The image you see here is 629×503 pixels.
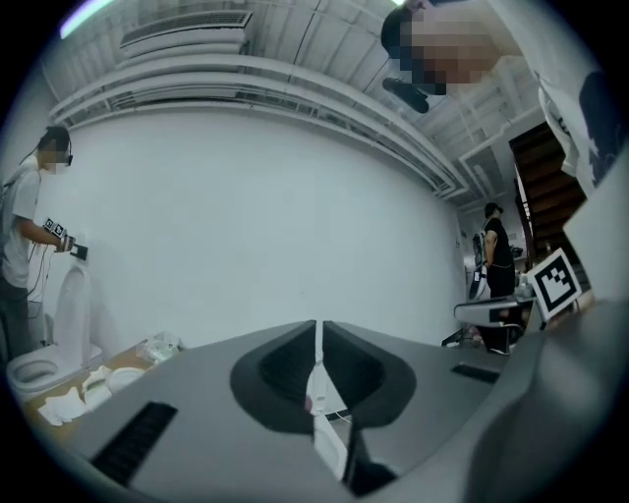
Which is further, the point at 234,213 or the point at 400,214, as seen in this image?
the point at 400,214

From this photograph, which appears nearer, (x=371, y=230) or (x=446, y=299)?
(x=371, y=230)

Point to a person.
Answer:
(25, 247)

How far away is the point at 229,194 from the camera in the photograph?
0.84 m

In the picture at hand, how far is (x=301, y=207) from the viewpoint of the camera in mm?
1002

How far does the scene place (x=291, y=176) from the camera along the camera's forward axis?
102.3 centimetres

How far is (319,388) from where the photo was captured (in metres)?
0.58

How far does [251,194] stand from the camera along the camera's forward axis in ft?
2.93

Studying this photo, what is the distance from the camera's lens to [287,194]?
0.98m

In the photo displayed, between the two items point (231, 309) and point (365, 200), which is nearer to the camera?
point (231, 309)

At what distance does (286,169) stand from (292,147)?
255 mm

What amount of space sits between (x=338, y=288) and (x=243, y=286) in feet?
1.99

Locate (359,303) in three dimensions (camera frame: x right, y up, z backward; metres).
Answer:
(0.317, -0.380, -1.023)

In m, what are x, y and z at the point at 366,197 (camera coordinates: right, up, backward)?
(0.452, 0.477, -1.251)

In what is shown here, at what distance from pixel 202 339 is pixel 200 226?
2.132 ft

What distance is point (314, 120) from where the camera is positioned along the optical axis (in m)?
1.10

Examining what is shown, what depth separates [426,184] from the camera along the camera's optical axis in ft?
6.04

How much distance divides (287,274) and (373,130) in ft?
5.38
